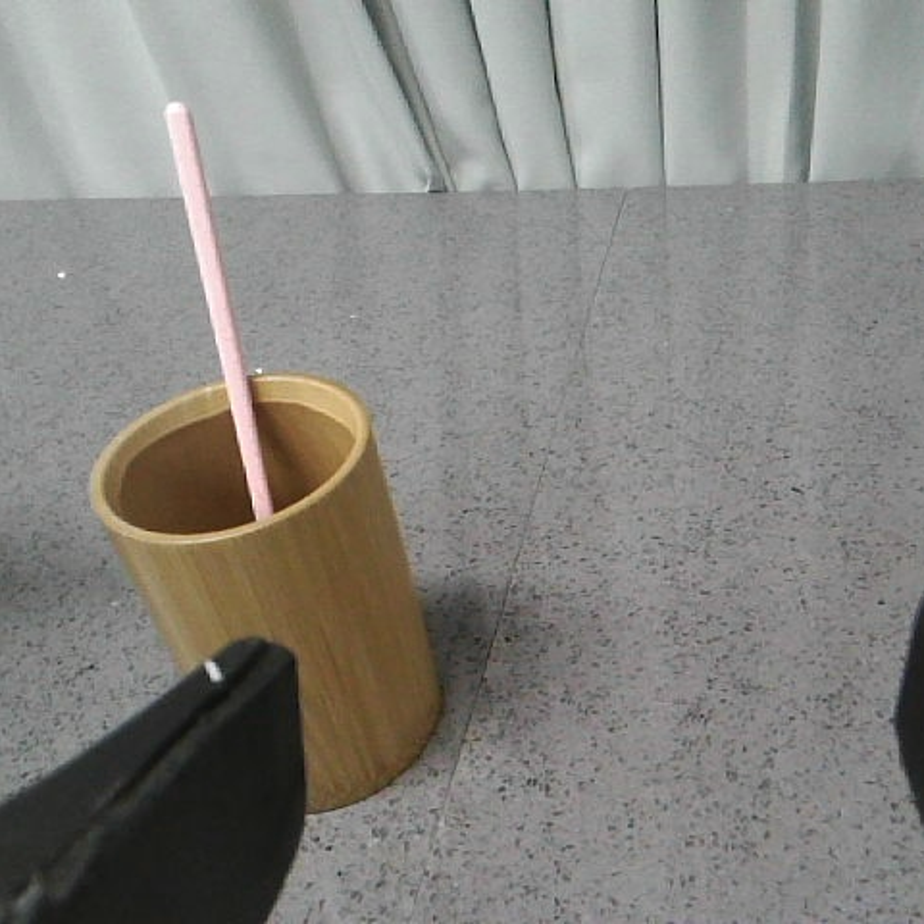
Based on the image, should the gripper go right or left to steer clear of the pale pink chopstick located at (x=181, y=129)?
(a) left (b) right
b

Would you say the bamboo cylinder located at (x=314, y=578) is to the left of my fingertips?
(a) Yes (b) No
a

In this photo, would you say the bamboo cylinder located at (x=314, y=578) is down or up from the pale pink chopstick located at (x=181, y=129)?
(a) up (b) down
b

